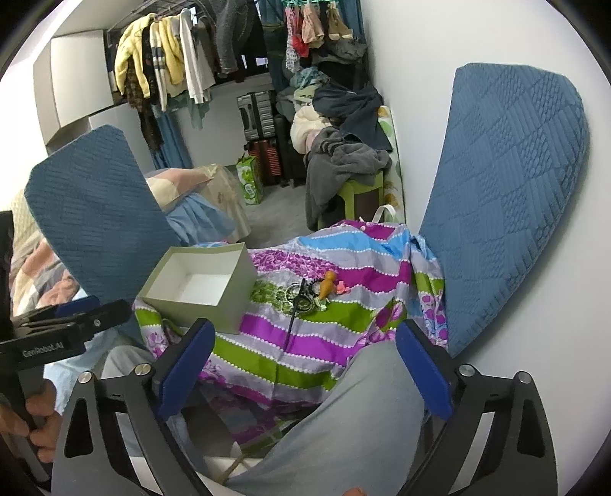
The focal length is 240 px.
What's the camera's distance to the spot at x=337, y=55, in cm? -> Around 114.4 cm.
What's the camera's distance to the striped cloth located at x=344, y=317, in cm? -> Around 46.5 cm.
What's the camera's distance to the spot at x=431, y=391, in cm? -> Around 6.9 cm.
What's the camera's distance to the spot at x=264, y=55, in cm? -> Around 118.4 cm.
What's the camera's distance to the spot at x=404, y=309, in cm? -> Around 41.8 cm.
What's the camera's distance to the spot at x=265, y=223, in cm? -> Around 158.2 cm.
